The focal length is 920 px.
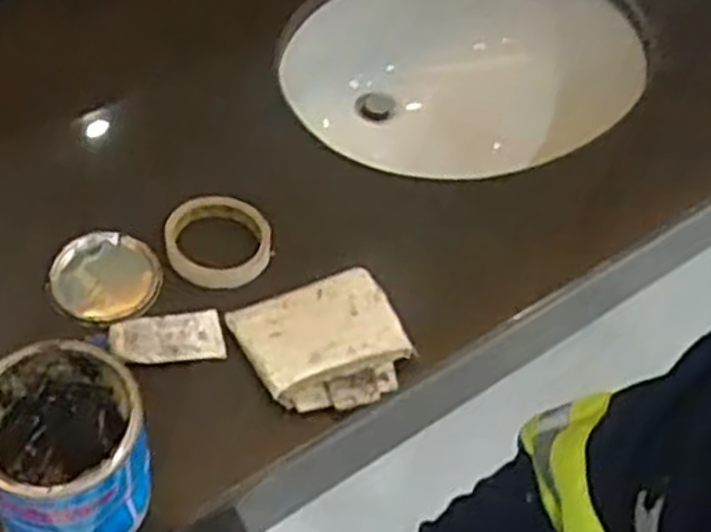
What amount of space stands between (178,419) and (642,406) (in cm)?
42.8

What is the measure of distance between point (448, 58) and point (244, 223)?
0.524 meters

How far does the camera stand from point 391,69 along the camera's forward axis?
1.238m

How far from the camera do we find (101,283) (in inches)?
30.66

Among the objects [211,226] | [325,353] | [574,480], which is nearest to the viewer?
[574,480]

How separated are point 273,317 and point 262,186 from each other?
391 millimetres

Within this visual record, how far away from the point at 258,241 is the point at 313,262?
0.386m

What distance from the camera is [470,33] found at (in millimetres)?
1231

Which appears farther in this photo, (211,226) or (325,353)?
(211,226)

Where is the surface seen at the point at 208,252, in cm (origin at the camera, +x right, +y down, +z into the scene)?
(-13.3, -1.2, 82.0)

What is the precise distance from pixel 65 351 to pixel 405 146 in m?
0.727

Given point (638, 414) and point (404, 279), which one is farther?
point (404, 279)

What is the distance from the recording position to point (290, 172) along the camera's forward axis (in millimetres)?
1106

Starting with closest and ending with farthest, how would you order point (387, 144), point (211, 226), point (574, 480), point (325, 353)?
point (574, 480) < point (325, 353) < point (211, 226) < point (387, 144)

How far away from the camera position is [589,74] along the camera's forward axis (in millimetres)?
1384

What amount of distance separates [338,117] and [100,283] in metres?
0.519

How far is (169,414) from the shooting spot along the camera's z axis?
699 mm

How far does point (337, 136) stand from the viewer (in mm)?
1207

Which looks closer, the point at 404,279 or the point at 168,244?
the point at 168,244

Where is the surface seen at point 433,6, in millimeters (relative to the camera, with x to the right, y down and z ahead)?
(97, -333, 1193)

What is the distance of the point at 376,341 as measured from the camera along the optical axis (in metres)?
0.760

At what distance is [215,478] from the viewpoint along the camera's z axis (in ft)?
2.270

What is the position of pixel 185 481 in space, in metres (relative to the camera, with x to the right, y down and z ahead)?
(-0.129, 0.162, 0.683)
